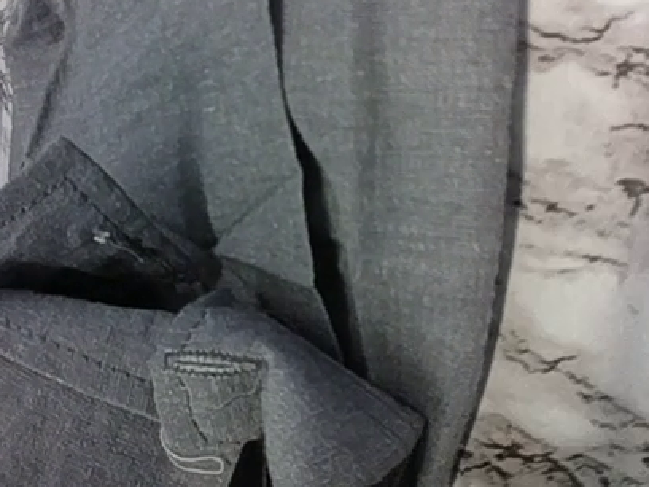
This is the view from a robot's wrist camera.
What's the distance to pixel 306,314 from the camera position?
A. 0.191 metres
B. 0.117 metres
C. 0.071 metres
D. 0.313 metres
B
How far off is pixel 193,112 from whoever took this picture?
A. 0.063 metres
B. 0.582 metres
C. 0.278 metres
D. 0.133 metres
D
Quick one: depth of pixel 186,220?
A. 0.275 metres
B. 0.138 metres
B
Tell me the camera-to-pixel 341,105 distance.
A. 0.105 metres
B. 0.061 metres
A
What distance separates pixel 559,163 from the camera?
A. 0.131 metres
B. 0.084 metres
B
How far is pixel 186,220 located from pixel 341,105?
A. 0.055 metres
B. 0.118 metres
A
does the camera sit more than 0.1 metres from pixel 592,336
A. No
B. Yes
A
